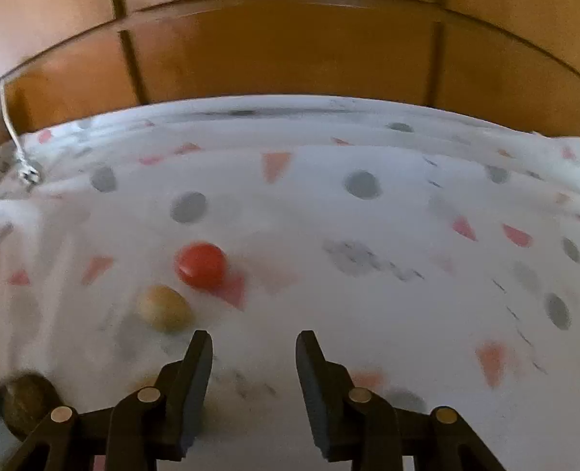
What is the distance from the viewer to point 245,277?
180mm

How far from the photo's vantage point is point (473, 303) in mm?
164

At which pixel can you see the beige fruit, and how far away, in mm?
[164, 308], 146 mm

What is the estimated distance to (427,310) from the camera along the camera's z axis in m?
0.163

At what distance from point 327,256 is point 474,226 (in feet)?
0.437

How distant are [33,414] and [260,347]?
0.135 m

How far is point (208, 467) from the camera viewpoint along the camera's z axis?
100 millimetres

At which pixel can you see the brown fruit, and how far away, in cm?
(28, 405), 8.9 cm

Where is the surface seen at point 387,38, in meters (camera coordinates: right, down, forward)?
(0.124, -0.236, 0.286)

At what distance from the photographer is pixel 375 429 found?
0.057m

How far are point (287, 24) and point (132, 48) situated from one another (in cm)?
20.2

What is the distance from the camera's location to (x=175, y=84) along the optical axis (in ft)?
1.099

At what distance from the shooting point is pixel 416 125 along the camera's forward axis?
31.6 centimetres

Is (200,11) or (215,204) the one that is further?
(200,11)

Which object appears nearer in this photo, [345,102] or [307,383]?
[307,383]

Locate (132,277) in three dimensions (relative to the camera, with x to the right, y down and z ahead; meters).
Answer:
(-0.105, 0.027, 0.177)

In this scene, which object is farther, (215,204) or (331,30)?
(331,30)

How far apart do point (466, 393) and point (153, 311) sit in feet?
0.589

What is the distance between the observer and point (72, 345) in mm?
136
